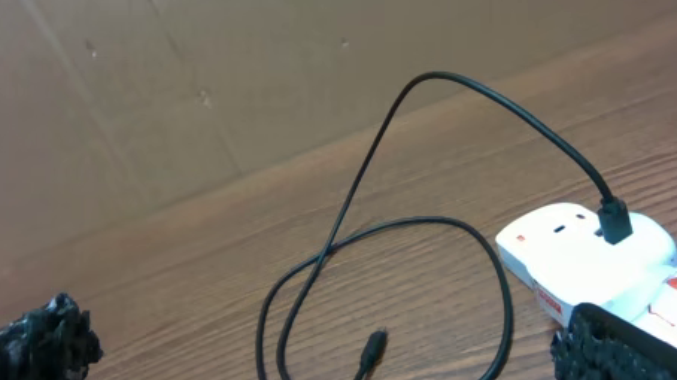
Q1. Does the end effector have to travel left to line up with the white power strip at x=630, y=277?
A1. No

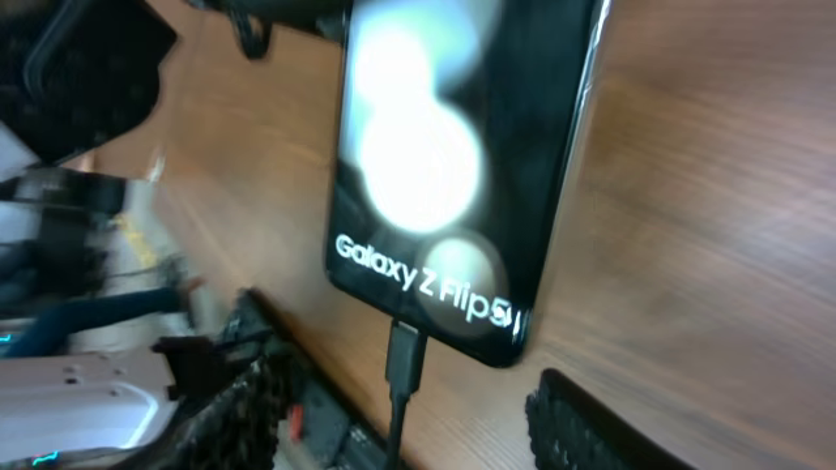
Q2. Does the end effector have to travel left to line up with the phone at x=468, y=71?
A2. No

